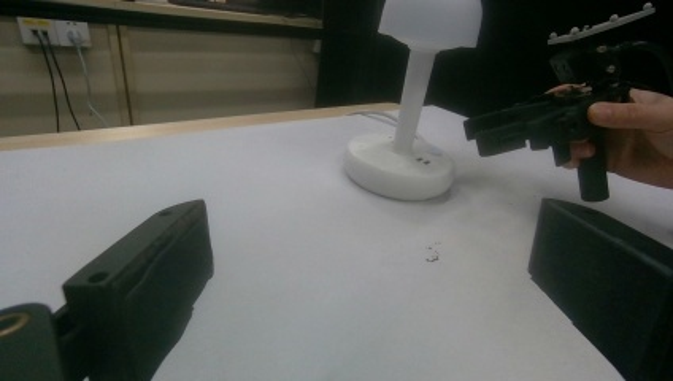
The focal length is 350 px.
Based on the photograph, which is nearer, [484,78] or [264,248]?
[264,248]

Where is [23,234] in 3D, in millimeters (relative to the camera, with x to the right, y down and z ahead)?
(-204, 28, 222)

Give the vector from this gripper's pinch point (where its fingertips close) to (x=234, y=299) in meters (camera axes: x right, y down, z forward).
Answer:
(-0.069, 0.056, 0.087)

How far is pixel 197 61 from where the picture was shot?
1452mm

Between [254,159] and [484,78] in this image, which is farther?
[484,78]

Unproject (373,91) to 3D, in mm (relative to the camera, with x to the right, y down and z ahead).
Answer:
(158, -424, 1467)

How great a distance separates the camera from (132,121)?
1.374 metres

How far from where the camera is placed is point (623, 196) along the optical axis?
16.76 inches

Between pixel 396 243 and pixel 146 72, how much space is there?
141.8 cm

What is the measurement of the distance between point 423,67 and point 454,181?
0.137m

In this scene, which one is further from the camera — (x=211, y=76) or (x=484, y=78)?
(x=211, y=76)

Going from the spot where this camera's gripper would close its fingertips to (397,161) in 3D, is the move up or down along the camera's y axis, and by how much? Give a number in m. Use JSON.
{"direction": "up", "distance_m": 0.037}

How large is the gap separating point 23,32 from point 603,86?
145.7 centimetres

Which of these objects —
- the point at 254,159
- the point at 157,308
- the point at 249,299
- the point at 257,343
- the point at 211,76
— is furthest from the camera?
the point at 211,76

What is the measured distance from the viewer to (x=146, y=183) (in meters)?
0.299

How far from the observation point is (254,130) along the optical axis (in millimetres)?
444

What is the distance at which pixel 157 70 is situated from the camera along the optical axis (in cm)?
135.9

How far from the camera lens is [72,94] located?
119.7 centimetres

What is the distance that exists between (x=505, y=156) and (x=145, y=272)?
521 millimetres

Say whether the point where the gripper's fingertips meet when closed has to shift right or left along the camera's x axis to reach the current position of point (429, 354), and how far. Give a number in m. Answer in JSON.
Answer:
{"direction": "right", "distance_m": 0.040}

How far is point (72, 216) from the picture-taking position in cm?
24.5

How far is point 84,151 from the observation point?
0.330 metres

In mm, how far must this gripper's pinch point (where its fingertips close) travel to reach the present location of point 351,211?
191

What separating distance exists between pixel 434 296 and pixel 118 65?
1452mm

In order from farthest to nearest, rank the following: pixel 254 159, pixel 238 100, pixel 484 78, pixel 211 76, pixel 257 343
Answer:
pixel 238 100 > pixel 211 76 > pixel 484 78 > pixel 254 159 > pixel 257 343

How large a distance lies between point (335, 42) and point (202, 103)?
2.225 feet

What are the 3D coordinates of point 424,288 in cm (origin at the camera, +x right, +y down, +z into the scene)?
(5.9, 6.5, 23.1)
